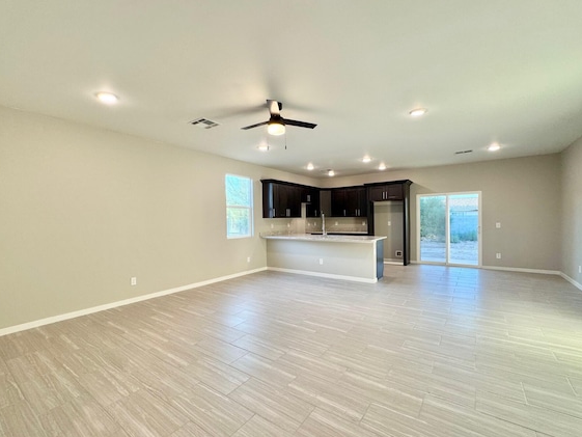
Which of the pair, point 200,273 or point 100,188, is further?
point 200,273

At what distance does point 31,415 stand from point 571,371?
4.38 m

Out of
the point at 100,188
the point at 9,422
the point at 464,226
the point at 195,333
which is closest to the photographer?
the point at 9,422

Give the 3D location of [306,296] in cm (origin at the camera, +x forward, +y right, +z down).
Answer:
(464, 26, 138)

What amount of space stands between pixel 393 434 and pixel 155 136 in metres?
4.90

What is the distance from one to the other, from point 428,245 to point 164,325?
285 inches

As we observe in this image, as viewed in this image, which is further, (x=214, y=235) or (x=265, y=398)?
(x=214, y=235)

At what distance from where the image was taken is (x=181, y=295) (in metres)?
4.69

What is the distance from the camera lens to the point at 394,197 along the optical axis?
25.7 feet

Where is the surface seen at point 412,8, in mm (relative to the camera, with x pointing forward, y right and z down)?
(1868, 816, -1422)

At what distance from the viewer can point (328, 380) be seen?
7.35 ft

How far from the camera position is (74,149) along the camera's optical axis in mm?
3656

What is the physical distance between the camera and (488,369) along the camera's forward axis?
8.01 ft

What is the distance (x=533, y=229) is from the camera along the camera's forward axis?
21.5 feet

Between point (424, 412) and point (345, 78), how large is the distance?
2937 mm

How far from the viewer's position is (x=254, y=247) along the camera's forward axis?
6.82m

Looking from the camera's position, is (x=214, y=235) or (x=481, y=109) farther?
(x=214, y=235)

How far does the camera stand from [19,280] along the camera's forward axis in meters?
3.16

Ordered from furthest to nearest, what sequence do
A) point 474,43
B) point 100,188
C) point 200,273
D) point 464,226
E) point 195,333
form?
point 464,226
point 200,273
point 100,188
point 195,333
point 474,43

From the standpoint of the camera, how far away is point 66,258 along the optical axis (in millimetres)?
3548

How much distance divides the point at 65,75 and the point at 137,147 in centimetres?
197

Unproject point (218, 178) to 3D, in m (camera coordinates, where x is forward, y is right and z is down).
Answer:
(5.85, -1.65, -0.90)

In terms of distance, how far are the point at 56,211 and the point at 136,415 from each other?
3105mm
